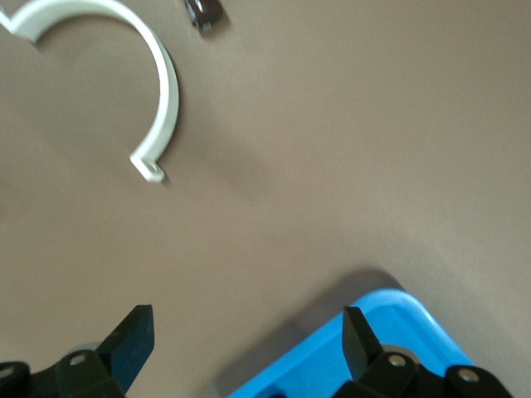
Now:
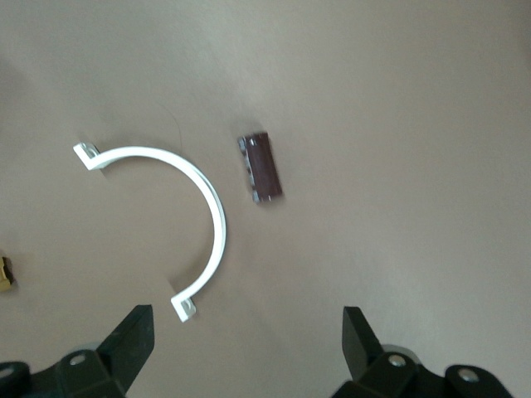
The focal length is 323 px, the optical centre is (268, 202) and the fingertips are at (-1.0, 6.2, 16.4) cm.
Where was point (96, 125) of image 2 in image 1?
out of view
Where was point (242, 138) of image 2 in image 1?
out of view
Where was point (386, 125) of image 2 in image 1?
out of view
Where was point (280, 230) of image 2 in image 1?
[232, 61]
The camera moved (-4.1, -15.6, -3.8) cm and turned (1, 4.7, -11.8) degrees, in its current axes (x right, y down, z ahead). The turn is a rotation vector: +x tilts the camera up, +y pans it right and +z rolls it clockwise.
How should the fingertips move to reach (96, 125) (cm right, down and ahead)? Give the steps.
Match in image 1: out of view, so can't triangulate
Depth by eye ≈ 32.0 cm
Right of the camera ≈ -17.2 cm
Down from the camera ≈ -7.7 cm
From the fingertips = (right, down, depth) - fingertips = (-17.2, -7.7, 32.0) - (-1.0, 6.2, 16.4) = (-16.2, -13.9, 15.6) cm
Is that point where the fingertips would close? no
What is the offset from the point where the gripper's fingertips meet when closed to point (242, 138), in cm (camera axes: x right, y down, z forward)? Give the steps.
Match in image 1: out of view, so can't triangulate
Depth by eye ≈ 29.4 cm
Right of the camera = (x - centre x) · depth / focal length = (242 - 268) · 29.4 / 323 = -2.4 cm
Down from the camera = (y - centre y) · depth / focal length = (138 - 202) · 29.4 / 323 = -5.8 cm
From the fingertips = (right, down, depth) - fingertips = (-2.4, -5.8, 29.4) - (-1.0, 6.2, 16.4) = (-1.4, -12.0, 13.0) cm
Is that point where the fingertips would close? no
